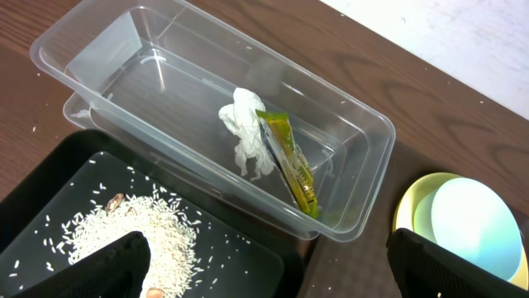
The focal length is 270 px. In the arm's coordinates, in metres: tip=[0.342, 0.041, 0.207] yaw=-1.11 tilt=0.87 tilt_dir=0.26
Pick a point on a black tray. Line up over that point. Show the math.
Black tray: pixel (267, 257)
Spot straight below the gripper: (218, 254)
Offset right in the image ≈ 0.053 m
Offset up in the image ≈ -0.003 m
Image right, in the arm's axes = (cos(yaw), sin(yaw)) = (cos(-1.11), sin(-1.11)) = (0.445, -0.896)
Image up, in the arm's axes = (-sin(yaw), cos(yaw)) = (0.896, 0.445)
Move = offset right · image right + offset up · image up = 0.053 · (0.445, -0.896) + (-0.003) · (0.896, 0.445) = (0.021, -0.049) m
Target = tip + move = (0.342, 0.041) + (0.021, -0.049) = (0.363, -0.008) m
Distance to move = √(0.021² + (-0.049)²) = 0.053 m
Lined up to begin with (within 0.02 m)? 0.053 ≥ 0.02, so no
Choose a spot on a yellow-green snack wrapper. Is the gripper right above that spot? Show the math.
Yellow-green snack wrapper: pixel (274, 124)
Spot straight below the gripper: (218, 254)
Offset right in the image ≈ 0.050 m
Offset up in the image ≈ 0.139 m
Image right, in the arm's axes = (cos(yaw), sin(yaw)) = (cos(-1.11), sin(-1.11)) = (0.445, -0.896)
Image up, in the arm's axes = (-sin(yaw), cos(yaw)) = (0.896, 0.445)
Move = offset right · image right + offset up · image up = 0.050 · (0.445, -0.896) + 0.139 · (0.896, 0.445) = (0.147, 0.017) m
Target = tip + move = (0.342, 0.041) + (0.147, 0.017) = (0.489, 0.058) m
Distance to move = √(0.147² + 0.017²) = 0.148 m
Lined up (within 0.02 m)? 0.148 ≥ 0.02, so no
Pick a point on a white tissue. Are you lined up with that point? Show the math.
White tissue: pixel (237, 115)
Spot straight below the gripper: (218, 254)
Offset right in the image ≈ 0.007 m
Offset up in the image ≈ 0.149 m
Image right, in the arm's axes = (cos(yaw), sin(yaw)) = (cos(-1.11), sin(-1.11)) = (0.445, -0.896)
Image up, in the arm's axes = (-sin(yaw), cos(yaw)) = (0.896, 0.445)
Move = offset right · image right + offset up · image up = 0.007 · (0.445, -0.896) + 0.149 · (0.896, 0.445) = (0.137, 0.060) m
Target = tip + move = (0.342, 0.041) + (0.137, 0.060) = (0.479, 0.101) m
Distance to move = √(0.137² + 0.060²) = 0.150 m
Lined up (within 0.02 m)? 0.150 ≥ 0.02, so no
